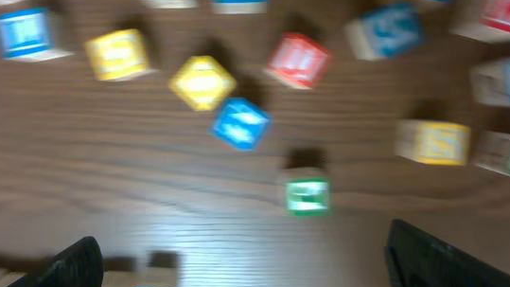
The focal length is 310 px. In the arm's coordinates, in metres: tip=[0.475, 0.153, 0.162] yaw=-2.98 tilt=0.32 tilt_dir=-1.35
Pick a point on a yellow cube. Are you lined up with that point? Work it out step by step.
Yellow cube: at (115, 49)
Spot straight below the gripper: (238, 163)
Error right in the image: about -0.088 m
Error up in the image: about 0.087 m
Image right, in the arm's axes = (cos(yaw), sin(yaw)) = (cos(-2.98), sin(-2.98)) = (-0.987, -0.161)
Image up, in the arm's axes = (-sin(yaw), cos(yaw)) = (0.161, -0.987)
Move = error right * image right + error up * image up = -0.088 * (-0.987, -0.161) + 0.087 * (0.161, -0.987) = (0.101, -0.072) m
Goal = tip + move = (0.475, 0.153) + (0.101, -0.072) = (0.576, 0.081) m
Length of the move = sqrt(0.101^2 + (-0.072)^2) = 0.124 m
Lined up (within 0.02 m)? 0.124 >= 0.02, so no
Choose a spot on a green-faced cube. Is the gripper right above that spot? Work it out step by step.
Green-faced cube: at (307, 183)
Spot straight below the gripper: (238, 163)
Error right in the image: about 0.052 m
Error up in the image: about -0.010 m
Image right, in the arm's axes = (cos(yaw), sin(yaw)) = (cos(-2.98), sin(-2.98)) = (-0.987, -0.161)
Image up, in the arm's axes = (-sin(yaw), cos(yaw)) = (0.161, -0.987)
Move = error right * image right + error up * image up = 0.052 * (-0.987, -0.161) + (-0.010) * (0.161, -0.987) = (-0.053, 0.001) m
Goal = tip + move = (0.475, 0.153) + (-0.053, 0.001) = (0.422, 0.154) m
Length of the move = sqrt((-0.053)^2 + 0.001^2) = 0.053 m
Lined up (within 0.02 m)? 0.053 >= 0.02, so no
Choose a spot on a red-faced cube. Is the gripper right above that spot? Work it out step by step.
Red-faced cube: at (298, 62)
Spot straight below the gripper: (238, 163)
Error right in the image: about 0.042 m
Error up in the image: about 0.078 m
Image right, in the arm's axes = (cos(yaw), sin(yaw)) = (cos(-2.98), sin(-2.98)) = (-0.987, -0.161)
Image up, in the arm's axes = (-sin(yaw), cos(yaw)) = (0.161, -0.987)
Move = error right * image right + error up * image up = 0.042 * (-0.987, -0.161) + 0.078 * (0.161, -0.987) = (-0.029, -0.084) m
Goal = tip + move = (0.475, 0.153) + (-0.029, -0.084) = (0.446, 0.069) m
Length of the move = sqrt((-0.029)^2 + (-0.084)^2) = 0.089 m
Lined up (within 0.02 m)? 0.089 >= 0.02, so no
